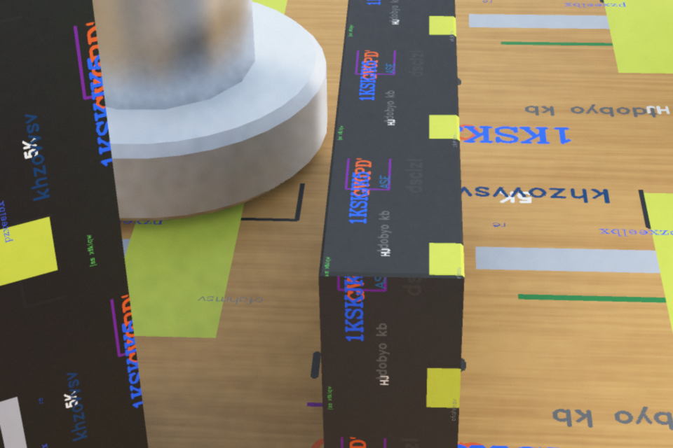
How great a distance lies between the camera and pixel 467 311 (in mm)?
507

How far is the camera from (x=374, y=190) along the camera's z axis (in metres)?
0.401

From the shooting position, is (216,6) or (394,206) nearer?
(394,206)

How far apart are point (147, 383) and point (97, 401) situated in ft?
0.283

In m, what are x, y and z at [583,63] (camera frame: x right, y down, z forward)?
(0.114, -0.074, 0.659)

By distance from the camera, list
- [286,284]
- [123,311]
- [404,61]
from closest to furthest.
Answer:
[123,311] < [404,61] < [286,284]

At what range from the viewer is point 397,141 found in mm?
422

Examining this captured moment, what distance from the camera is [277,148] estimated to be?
562mm

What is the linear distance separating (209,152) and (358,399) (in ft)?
0.579

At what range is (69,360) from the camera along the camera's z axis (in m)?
0.380

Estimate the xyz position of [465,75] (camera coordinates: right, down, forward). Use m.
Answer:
(0.059, -0.068, 0.652)

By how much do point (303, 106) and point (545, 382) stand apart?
15.9cm

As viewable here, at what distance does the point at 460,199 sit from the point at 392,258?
3.5cm

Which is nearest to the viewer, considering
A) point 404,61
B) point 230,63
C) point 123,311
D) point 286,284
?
point 123,311

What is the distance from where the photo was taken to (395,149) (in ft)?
1.374

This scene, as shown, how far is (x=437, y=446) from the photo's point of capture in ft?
1.313

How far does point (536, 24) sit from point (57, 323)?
38.2 cm

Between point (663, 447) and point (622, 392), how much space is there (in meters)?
0.028

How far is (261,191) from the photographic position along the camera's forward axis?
1.854ft

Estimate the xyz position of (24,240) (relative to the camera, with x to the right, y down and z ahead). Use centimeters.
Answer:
(-7.7, 0.4, 35.5)

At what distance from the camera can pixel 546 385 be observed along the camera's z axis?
0.473 m
